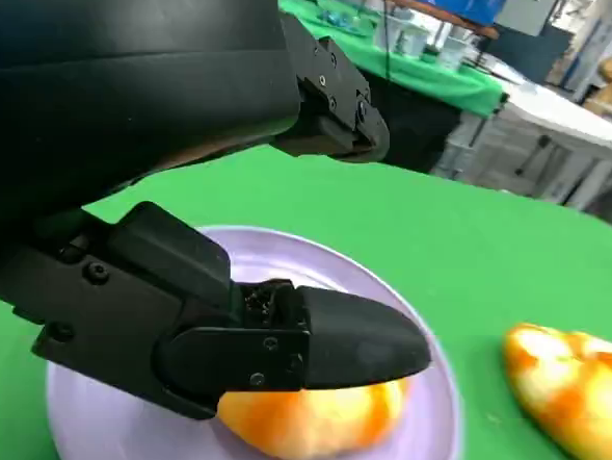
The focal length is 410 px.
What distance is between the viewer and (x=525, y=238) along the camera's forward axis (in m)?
0.46

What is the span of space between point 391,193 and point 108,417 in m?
0.36

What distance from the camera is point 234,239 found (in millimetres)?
277

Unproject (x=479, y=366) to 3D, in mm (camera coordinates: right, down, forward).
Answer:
(115, 91, 269)

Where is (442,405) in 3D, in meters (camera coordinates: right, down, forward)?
(0.069, 0.090, 0.206)

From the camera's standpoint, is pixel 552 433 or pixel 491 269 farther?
pixel 491 269

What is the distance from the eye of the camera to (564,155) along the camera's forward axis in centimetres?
109.3

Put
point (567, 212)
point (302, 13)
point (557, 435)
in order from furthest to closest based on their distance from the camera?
point (302, 13) > point (567, 212) > point (557, 435)

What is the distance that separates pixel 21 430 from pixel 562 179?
4.196ft

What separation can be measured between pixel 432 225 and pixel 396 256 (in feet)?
0.31

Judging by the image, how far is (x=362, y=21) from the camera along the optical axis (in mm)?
1005

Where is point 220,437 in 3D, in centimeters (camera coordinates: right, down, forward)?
(-3.8, 9.2, 17.8)

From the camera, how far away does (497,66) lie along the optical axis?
1288mm

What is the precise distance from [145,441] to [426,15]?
0.96m

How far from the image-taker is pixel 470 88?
2.734 feet

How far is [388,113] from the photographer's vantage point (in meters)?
0.87

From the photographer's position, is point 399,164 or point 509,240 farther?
point 399,164

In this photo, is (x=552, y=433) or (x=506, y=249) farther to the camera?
(x=506, y=249)

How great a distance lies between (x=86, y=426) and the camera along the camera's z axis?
0.518 feet

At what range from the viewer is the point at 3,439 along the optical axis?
16.0 cm

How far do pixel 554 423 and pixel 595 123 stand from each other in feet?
3.94

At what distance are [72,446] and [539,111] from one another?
1.12m

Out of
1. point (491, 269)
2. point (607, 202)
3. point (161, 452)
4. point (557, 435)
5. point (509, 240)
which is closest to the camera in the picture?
point (161, 452)
